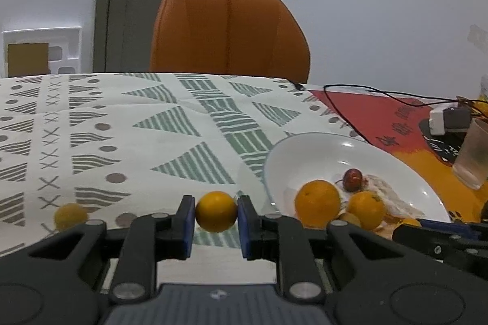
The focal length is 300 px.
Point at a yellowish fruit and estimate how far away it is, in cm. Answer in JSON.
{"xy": [215, 208], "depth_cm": 13.2}
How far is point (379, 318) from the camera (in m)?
0.046
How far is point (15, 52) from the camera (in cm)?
130.4
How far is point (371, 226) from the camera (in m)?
0.240
